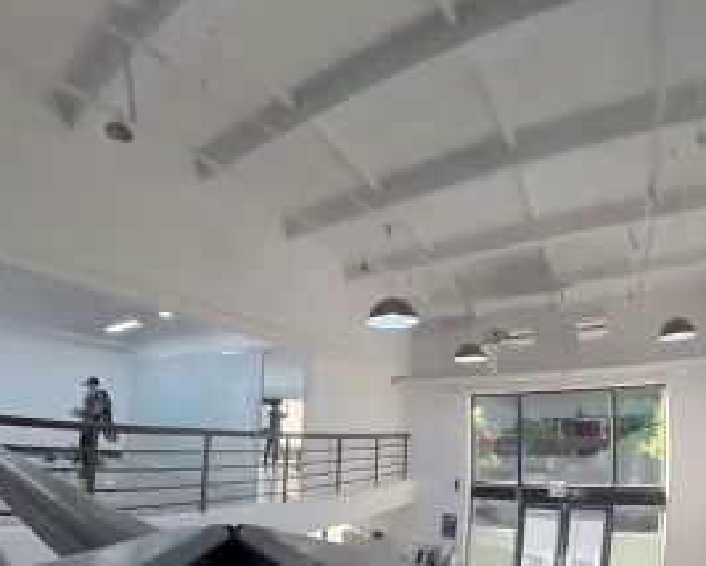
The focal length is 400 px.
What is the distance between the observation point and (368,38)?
7.144 feet

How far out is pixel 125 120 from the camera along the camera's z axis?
1739 mm

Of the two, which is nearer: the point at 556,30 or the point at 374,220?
the point at 556,30

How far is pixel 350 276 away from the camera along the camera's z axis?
191.98 inches

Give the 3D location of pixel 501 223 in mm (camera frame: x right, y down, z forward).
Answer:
(1386, -564, 3873)

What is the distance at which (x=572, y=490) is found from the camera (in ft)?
15.492

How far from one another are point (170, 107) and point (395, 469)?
524.9 centimetres

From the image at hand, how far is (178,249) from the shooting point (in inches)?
113.33

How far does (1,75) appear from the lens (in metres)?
1.731

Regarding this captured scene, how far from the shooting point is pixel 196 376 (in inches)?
187.33

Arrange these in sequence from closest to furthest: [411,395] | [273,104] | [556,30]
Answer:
[556,30] < [273,104] < [411,395]

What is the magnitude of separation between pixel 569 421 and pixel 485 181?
3617 millimetres

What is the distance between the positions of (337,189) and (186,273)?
148.1 cm

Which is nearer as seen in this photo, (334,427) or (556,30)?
(556,30)

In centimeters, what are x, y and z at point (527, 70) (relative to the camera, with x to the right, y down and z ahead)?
(108.2, -127.3, 237.2)

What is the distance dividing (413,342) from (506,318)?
132.8 centimetres

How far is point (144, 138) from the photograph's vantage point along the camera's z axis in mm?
2719

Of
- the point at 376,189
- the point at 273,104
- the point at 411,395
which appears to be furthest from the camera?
the point at 411,395

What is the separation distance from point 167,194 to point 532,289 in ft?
13.048

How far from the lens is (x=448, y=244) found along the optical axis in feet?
13.699

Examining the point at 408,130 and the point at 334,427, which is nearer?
the point at 408,130

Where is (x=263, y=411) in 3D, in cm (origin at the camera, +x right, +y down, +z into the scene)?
(-98.7, 145.8, 432.8)

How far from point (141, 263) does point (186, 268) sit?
396 millimetres
